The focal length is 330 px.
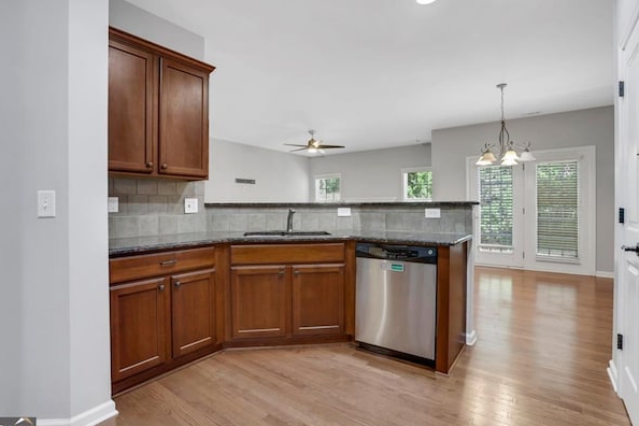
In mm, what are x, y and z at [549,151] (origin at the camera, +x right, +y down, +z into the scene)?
(3921, -1060, 5690)

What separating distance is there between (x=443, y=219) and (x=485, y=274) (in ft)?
11.0

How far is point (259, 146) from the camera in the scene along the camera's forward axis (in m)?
8.69

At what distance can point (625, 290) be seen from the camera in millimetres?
1953

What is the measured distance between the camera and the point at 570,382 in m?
2.19

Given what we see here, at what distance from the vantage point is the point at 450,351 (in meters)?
2.32

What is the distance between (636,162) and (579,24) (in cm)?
191

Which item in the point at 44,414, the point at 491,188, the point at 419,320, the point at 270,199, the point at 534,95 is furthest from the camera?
the point at 270,199

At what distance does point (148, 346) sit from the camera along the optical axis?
2.08 metres

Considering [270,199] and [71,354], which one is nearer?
[71,354]

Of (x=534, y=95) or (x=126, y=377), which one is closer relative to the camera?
(x=126, y=377)

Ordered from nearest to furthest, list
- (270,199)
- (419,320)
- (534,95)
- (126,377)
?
(126,377) → (419,320) → (534,95) → (270,199)

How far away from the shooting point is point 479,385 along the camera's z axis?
7.09 feet

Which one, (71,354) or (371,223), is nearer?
(71,354)

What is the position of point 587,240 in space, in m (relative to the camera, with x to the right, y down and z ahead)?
(4.37, 0.45, 5.45)

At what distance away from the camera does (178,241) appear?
2296 mm

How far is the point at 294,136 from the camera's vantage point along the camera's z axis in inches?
296

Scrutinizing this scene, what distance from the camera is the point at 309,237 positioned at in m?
2.76

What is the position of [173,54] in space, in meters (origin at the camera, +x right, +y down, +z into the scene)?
(-1.10, -1.20, 2.44)

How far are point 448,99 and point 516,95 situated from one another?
92cm

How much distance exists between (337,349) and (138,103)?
2389 mm

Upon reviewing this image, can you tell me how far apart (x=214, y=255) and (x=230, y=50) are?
213 centimetres

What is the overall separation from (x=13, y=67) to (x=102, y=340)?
146 centimetres
